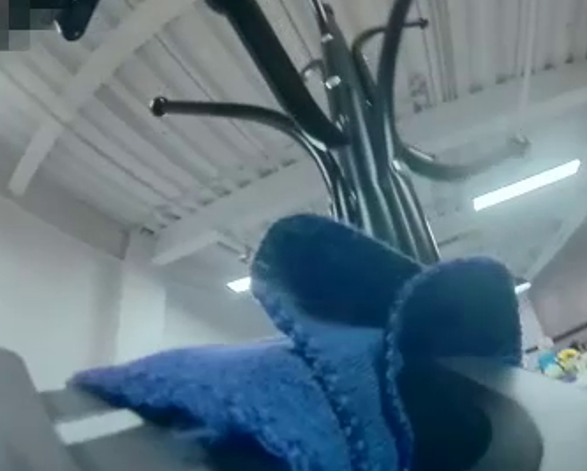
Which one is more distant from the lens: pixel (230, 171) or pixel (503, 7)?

pixel (230, 171)

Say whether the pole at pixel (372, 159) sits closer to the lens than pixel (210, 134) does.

yes

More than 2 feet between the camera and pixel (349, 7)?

yes

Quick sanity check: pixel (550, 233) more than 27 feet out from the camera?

no

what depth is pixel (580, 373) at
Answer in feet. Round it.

3

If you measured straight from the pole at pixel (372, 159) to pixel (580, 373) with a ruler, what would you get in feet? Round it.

8

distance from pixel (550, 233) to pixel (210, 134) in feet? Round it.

19

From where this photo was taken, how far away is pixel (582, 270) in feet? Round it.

9

